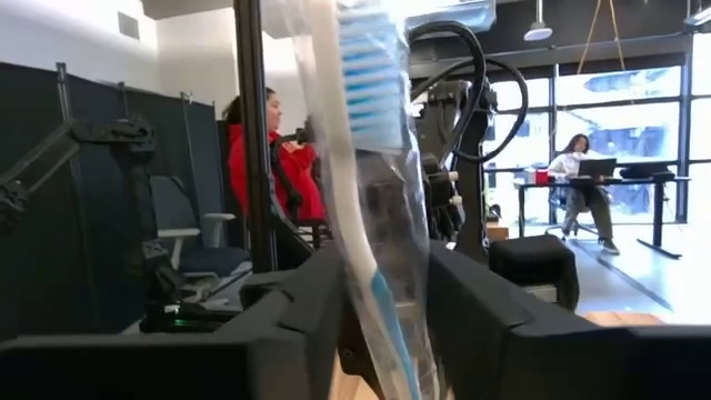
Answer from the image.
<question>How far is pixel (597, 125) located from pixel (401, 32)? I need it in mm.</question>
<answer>4599 mm</answer>
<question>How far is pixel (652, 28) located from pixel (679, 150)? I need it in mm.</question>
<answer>1268 mm</answer>
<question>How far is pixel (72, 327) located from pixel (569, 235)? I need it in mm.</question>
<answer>4282 mm</answer>
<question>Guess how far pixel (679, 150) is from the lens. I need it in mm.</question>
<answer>3692 mm</answer>
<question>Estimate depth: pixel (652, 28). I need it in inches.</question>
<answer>134.6 in</answer>
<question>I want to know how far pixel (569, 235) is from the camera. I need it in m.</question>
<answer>3.777 m</answer>
